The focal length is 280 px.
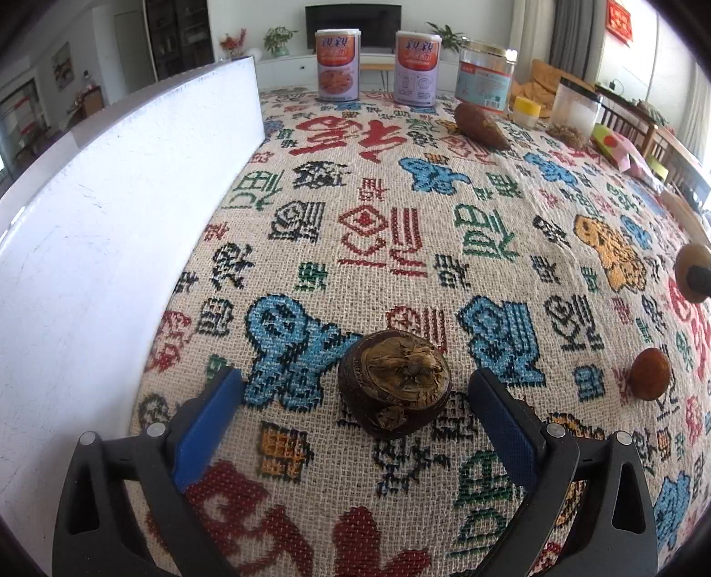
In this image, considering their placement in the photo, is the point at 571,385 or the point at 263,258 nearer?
the point at 571,385

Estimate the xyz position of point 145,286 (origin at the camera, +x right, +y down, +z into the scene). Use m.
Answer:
(-0.108, -0.001, 0.115)

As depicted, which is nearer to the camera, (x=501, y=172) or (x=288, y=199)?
(x=288, y=199)

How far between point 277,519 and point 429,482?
0.199 ft

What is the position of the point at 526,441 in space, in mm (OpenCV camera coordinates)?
(50, 45, 62)

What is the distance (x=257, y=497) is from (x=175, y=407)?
5.6 centimetres

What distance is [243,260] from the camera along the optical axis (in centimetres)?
15.6

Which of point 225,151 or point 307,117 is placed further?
point 307,117

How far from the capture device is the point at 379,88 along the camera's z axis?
2099mm

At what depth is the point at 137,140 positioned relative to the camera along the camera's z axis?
90 mm

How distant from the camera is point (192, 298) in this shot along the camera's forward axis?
13.9 centimetres

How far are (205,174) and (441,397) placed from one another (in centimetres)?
19.4

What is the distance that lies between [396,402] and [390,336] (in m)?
0.03

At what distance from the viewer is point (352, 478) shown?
9.0 cm

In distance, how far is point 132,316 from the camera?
105mm

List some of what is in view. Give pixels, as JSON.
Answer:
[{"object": "round brown fruit", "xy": [650, 375]}]

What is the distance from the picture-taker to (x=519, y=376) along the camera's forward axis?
11.3 centimetres

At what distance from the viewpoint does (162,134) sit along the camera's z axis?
0.11 metres
